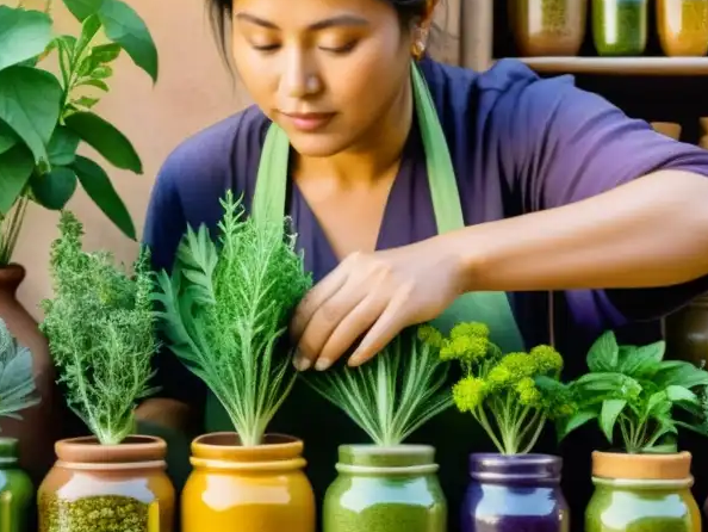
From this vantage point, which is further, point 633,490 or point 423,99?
point 423,99

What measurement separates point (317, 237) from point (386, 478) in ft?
1.89

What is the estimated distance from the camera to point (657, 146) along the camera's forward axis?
136 cm

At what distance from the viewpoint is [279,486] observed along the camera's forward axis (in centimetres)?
101

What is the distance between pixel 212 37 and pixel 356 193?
73 centimetres

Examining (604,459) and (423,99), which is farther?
(423,99)

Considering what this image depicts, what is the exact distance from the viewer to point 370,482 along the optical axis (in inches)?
39.6

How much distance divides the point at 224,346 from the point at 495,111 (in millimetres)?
641

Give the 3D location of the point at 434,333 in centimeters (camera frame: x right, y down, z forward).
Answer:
(7, 6, 109)

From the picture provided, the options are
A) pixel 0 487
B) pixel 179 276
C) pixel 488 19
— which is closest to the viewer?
pixel 0 487

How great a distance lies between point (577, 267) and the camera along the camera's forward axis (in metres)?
1.24

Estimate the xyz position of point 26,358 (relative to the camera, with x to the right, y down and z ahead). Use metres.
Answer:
(-0.29, 0.08, 1.08)

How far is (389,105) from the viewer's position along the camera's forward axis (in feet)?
4.54

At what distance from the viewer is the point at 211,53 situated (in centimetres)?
218

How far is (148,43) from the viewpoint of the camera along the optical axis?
140cm

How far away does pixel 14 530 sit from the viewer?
1.01 meters

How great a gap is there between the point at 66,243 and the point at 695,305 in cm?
135

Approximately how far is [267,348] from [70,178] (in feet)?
1.12

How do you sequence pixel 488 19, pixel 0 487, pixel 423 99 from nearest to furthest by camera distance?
1. pixel 0 487
2. pixel 423 99
3. pixel 488 19

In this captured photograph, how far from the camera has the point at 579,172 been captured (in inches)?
56.6

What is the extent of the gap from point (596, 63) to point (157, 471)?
1.47 m

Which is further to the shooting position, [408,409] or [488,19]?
[488,19]

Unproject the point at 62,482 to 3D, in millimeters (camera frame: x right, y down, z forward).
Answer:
(-236, 175, 992)
